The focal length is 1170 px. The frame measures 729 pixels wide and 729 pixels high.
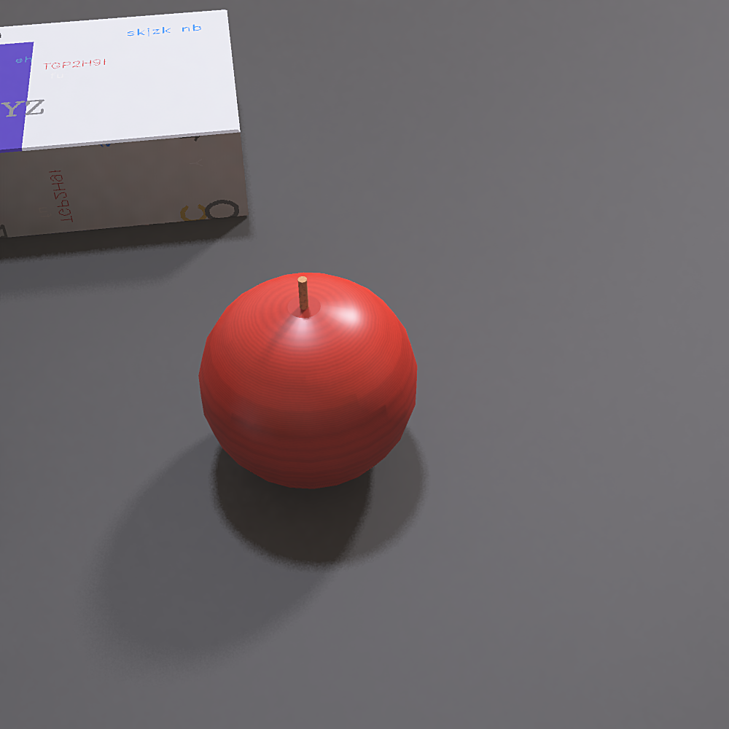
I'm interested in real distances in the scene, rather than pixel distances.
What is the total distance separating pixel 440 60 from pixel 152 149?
16.2 cm

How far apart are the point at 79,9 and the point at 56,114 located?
0.503 feet

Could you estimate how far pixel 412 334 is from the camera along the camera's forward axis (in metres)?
0.402

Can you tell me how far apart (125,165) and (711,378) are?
0.716 ft

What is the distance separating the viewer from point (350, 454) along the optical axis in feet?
1.070

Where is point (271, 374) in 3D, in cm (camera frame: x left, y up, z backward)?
(2.5, -0.3, -31.7)

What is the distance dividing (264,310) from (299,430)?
35 millimetres

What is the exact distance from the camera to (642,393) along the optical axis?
1.254 ft

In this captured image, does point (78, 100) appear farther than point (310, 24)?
No

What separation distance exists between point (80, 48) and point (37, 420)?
0.540 feet

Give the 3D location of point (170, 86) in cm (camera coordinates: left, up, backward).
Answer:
(7.3, 10.4, -44.0)

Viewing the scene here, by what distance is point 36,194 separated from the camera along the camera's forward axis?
1.402ft

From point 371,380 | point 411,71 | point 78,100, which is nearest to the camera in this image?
point 371,380

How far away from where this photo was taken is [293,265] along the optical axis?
0.428 meters

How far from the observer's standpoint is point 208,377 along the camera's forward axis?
1.084 feet

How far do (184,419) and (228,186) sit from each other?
10.4 cm

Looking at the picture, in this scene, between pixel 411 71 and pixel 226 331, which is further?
pixel 411 71

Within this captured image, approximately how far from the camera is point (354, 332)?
32.3 centimetres

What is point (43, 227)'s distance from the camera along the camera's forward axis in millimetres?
438

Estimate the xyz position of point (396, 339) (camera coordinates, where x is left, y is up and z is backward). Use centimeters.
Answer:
(-0.9, 0.7, -33.2)

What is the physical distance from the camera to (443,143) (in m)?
0.480

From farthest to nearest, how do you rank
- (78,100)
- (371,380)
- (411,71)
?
(411,71), (78,100), (371,380)

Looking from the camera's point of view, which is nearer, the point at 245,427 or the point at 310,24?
the point at 245,427
